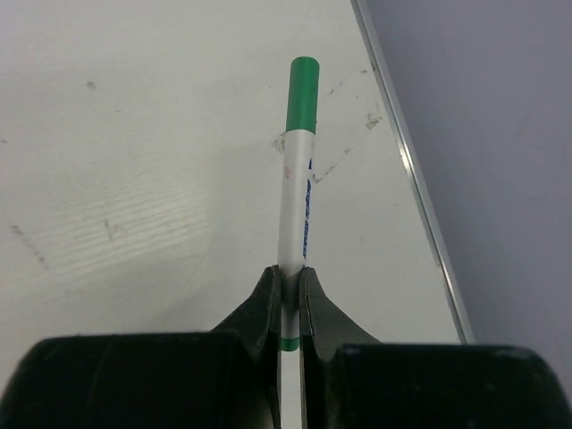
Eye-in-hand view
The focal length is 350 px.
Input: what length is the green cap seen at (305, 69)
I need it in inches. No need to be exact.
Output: Probably 1 inch.
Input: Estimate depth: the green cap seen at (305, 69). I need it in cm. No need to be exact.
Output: The camera is 14 centimetres from the green cap seen at (305, 69).
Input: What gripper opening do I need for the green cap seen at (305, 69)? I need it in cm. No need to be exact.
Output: Roughly 1 centimetre.
